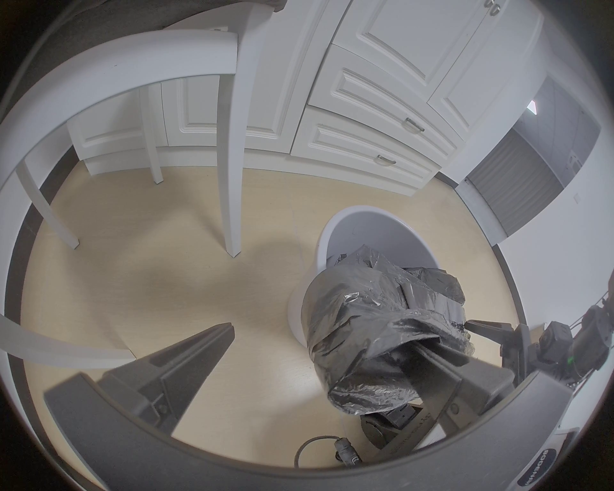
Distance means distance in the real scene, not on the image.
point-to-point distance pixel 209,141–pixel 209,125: 5 centimeters.
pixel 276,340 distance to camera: 31 centimeters.
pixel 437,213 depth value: 97 centimeters.
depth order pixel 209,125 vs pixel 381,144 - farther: Pixel 381,144.
